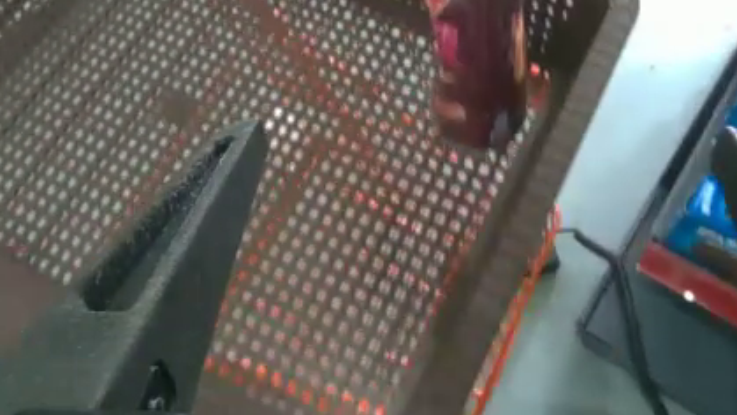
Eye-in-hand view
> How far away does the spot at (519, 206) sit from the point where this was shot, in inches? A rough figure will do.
It's roughly 11 in from the lens.
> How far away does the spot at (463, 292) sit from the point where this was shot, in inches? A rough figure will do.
It's roughly 14 in from the lens.
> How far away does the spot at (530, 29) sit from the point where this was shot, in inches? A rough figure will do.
It's roughly 15 in from the lens.
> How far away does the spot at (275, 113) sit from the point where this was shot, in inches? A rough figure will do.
It's roughly 17 in from the lens.
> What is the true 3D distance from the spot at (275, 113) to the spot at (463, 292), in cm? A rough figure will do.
Close to 19 cm.
